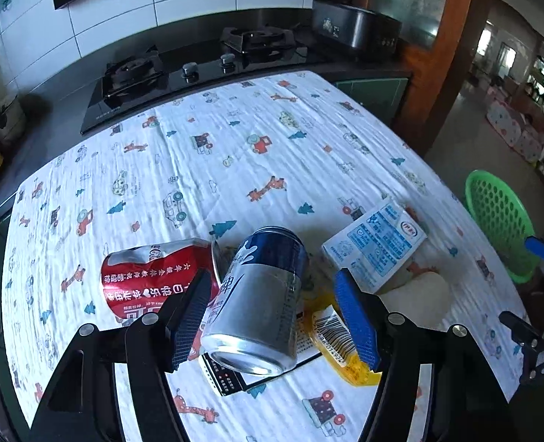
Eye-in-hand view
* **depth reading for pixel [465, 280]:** 21.8 cm
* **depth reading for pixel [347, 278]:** 10.6 cm
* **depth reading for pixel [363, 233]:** 20.6 cm
